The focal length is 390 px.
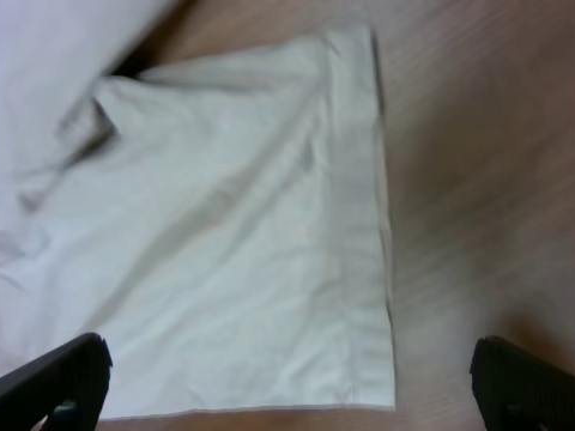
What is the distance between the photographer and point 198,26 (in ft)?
0.808

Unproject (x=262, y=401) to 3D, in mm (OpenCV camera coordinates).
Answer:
(-20, 156, 325)

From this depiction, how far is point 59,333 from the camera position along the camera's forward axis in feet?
1.208

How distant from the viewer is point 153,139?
11.00 inches

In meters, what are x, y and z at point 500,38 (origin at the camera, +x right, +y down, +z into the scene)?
(0.114, -0.095, 0.205)

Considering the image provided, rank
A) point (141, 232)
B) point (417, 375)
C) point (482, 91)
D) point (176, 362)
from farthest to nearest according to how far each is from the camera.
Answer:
point (176, 362) > point (141, 232) > point (417, 375) > point (482, 91)

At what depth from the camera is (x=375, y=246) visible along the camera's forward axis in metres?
0.259

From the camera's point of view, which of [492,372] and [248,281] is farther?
[248,281]

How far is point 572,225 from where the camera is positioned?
0.731 feet

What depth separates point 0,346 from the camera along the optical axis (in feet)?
1.308

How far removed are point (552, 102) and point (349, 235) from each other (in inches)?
5.43

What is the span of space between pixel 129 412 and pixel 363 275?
0.274 m

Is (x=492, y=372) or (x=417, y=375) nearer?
(x=492, y=372)

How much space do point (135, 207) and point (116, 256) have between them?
0.051 m

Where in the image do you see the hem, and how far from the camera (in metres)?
[359,216], 0.256 metres

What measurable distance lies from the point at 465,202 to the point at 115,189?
9.88 inches

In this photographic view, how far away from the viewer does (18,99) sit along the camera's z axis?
0.987 feet

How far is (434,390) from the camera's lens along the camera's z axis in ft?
0.917
